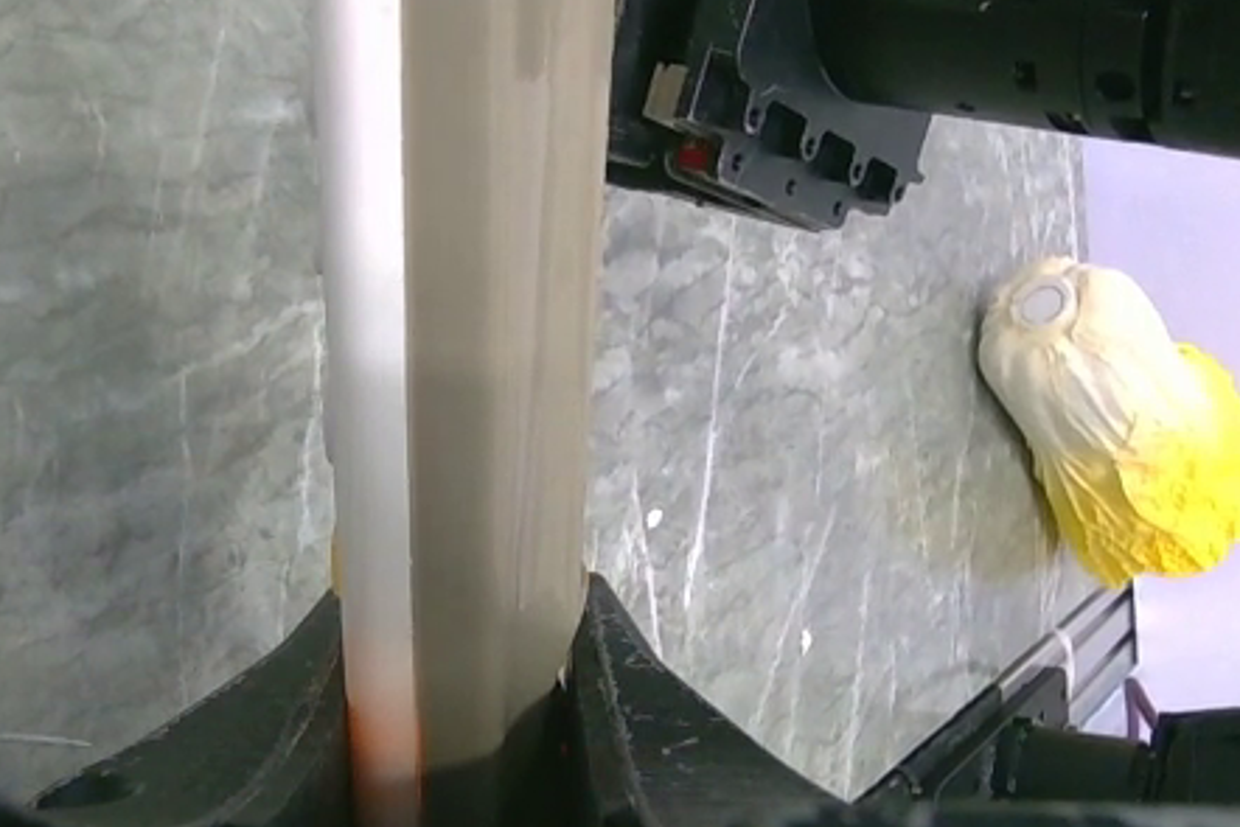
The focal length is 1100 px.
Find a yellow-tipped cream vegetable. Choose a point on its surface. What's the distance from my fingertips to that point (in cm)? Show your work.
Where the fingertips would meet: pixel (491, 591), depth ≈ 14.9 cm
Yellow-tipped cream vegetable: pixel (1160, 469), depth ≈ 54.5 cm
Forward = object depth − fingertip depth = 54.5 − 14.9 = 39.6 cm
Right of the fingertips ≈ 31.8 cm
Down from the fingertips ≈ -1.4 cm
Total distance = √(forward² + right² + down²) = √(39.6² + 31.8² + (-1.4)²) = 50.8 cm
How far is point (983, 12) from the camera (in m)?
0.166
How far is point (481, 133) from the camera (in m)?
0.073
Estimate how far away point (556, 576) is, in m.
0.100
